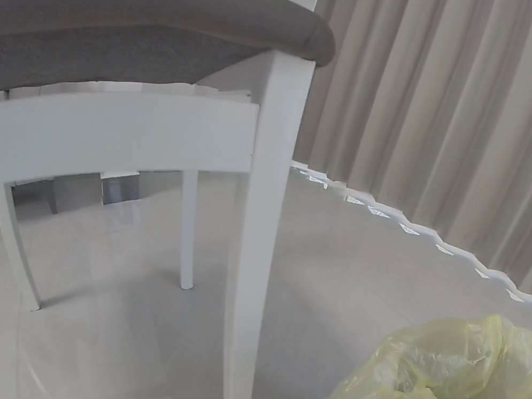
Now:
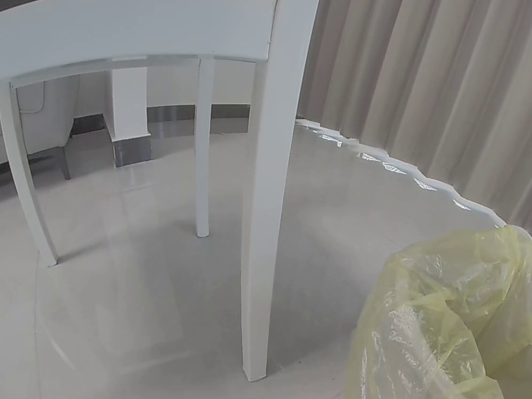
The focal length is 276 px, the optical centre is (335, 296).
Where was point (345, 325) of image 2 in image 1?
[327, 387]
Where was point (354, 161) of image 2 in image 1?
[340, 204]
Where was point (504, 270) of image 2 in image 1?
[486, 363]
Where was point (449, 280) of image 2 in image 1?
[431, 370]
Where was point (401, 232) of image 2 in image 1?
[385, 283]
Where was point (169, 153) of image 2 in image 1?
[158, 191]
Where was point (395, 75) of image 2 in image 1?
[382, 121]
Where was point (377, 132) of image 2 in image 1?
[364, 176]
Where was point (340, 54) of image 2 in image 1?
[330, 98]
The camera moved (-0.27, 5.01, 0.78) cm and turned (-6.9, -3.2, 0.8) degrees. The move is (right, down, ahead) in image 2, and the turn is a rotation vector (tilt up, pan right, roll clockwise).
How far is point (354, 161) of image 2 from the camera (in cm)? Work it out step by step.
Match in image 1: (340, 204)
Lens distortion: too large to triangulate
Depth by eye: about 131.1 cm
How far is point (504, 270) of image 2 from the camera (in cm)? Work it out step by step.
Match in image 1: (486, 363)
Lens distortion: too large to triangulate
Depth by eye: about 22.7 cm
